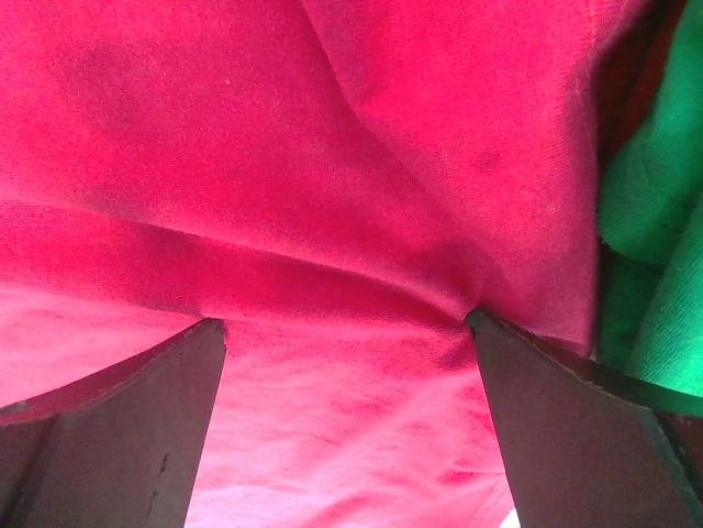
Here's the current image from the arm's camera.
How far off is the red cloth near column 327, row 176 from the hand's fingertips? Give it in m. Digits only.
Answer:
0.057
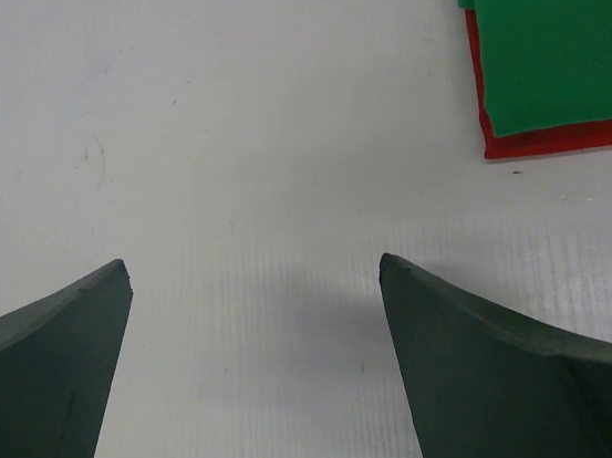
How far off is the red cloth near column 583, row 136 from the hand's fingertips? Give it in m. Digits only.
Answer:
0.153
